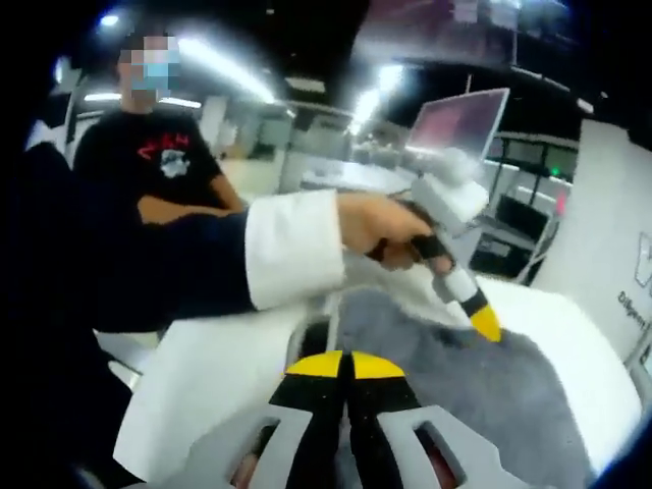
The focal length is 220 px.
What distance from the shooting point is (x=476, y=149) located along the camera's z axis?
0.885ft

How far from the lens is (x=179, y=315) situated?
16.2cm

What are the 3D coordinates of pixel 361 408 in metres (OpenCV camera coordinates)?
(0.008, 0.058, 0.066)

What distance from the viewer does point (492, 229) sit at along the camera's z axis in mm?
1655

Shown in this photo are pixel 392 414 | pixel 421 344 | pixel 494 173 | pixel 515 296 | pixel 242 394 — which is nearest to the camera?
pixel 392 414

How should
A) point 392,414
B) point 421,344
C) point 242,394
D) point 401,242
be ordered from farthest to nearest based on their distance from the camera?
point 401,242 → point 421,344 → point 242,394 → point 392,414

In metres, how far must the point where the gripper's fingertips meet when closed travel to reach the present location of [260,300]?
0.10

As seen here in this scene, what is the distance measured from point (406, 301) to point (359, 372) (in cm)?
21.6

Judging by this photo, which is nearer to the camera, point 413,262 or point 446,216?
point 446,216

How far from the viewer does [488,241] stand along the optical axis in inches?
67.13

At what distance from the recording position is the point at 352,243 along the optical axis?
0.24 metres

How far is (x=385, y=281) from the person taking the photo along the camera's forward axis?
32.3 centimetres

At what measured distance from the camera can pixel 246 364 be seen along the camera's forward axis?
0.15 m

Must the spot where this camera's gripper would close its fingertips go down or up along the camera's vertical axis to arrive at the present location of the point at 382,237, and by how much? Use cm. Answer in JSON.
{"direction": "up", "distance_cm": 7.3}

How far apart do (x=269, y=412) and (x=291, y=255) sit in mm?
129

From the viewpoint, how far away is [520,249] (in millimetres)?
1769

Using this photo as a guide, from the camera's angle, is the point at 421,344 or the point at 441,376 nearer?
the point at 441,376

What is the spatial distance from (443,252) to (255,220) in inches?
6.94

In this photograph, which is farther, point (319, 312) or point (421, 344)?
point (319, 312)

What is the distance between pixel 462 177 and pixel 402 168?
38.3cm

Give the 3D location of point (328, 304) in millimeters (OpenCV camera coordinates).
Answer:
(-12, 58, 247)

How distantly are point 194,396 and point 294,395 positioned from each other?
0.11 metres

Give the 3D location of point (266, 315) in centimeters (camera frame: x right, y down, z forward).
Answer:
(-7.4, 6.2, 20.5)

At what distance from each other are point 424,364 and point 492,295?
32.4 cm

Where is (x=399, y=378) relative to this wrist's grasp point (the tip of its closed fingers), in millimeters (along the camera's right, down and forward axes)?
(16, 0, -45)

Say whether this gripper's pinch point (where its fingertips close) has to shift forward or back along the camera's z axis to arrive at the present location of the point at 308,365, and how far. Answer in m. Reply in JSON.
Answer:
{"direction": "back", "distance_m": 0.030}

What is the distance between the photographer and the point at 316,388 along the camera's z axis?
7.8 centimetres
